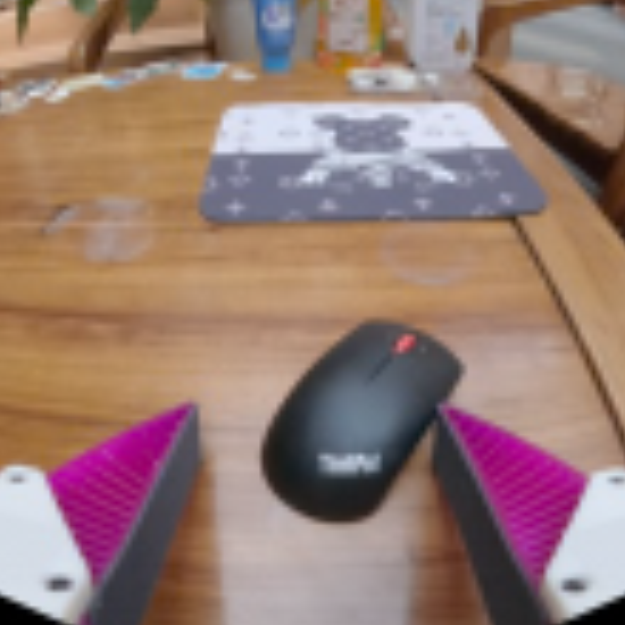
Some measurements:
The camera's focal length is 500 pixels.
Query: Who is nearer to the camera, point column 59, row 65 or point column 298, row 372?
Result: Point column 298, row 372, I think.
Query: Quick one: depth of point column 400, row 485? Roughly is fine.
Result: It's about 8 inches away.
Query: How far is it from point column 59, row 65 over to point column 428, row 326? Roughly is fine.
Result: Just about 68 inches.
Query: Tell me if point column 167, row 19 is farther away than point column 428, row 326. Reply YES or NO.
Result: YES
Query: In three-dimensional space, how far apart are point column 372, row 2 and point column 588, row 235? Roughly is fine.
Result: About 15 inches.
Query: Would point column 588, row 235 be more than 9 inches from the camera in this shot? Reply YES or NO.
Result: YES
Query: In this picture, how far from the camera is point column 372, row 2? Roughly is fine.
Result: The camera is 19 inches from point column 372, row 2.
